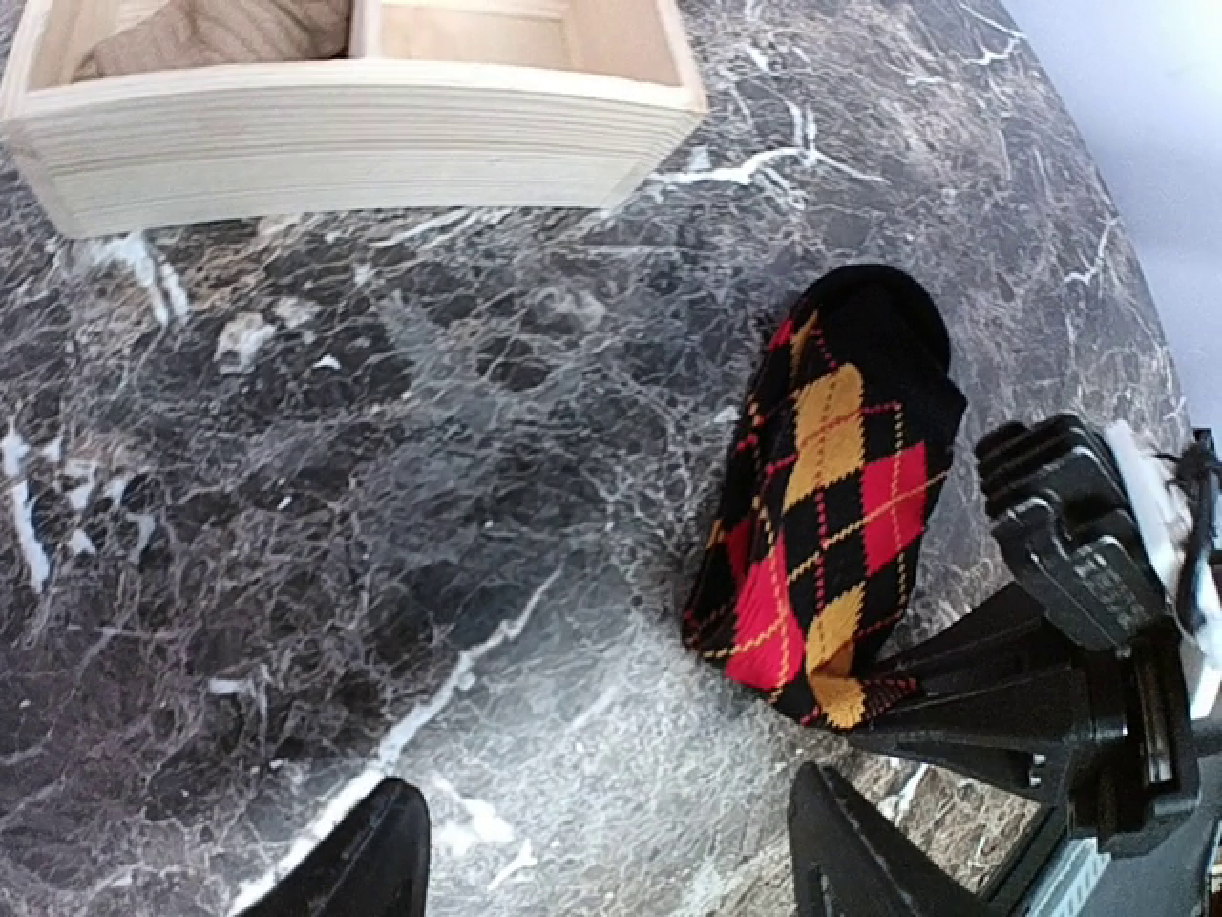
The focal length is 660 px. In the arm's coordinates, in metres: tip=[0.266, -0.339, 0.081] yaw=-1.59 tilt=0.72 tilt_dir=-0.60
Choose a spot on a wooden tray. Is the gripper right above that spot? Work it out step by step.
Wooden tray: at (464, 104)
Going straight down, the gripper lands at: (489, 721)
Gap right in the image ≈ -0.021 m
Gap up in the image ≈ 0.134 m
Image right, in the arm's axes = (cos(yaw), sin(yaw)) = (cos(-1.59), sin(-1.59)) = (-0.019, -1.000)
Image up, in the arm's axes = (-sin(yaw), cos(yaw)) = (1.000, -0.019)
Move = gap right × image right + gap up × image up = -0.021 × (-0.019, -1.000) + 0.134 × (1.000, -0.019) = (0.134, 0.018) m
Goal = tip + move = (0.266, -0.339) + (0.134, 0.018) = (0.400, -0.321) m
Length of the move = √(0.134² + 0.018²) = 0.135 m
Lined up (within 0.02 m)? 0.135 ≥ 0.02, so no
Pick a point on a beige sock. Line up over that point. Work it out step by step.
Beige sock: at (188, 33)
Going straight down, the gripper lands at: (489, 721)
Gap right in the image ≈ -0.090 m
Gap up in the image ≈ 0.161 m
Image right, in the arm's axes = (cos(yaw), sin(yaw)) = (cos(-1.59), sin(-1.59)) = (-0.019, -1.000)
Image up, in the arm's axes = (-sin(yaw), cos(yaw)) = (1.000, -0.019)
Move = gap right × image right + gap up × image up = -0.090 × (-0.019, -1.000) + 0.161 × (1.000, -0.019) = (0.163, 0.087) m
Goal = tip + move = (0.266, -0.339) + (0.163, 0.087) = (0.429, -0.252) m
Length of the move = √(0.163² + 0.087²) = 0.185 m
Lined up before the move (within 0.02 m)? 0.185 ≥ 0.02, so no
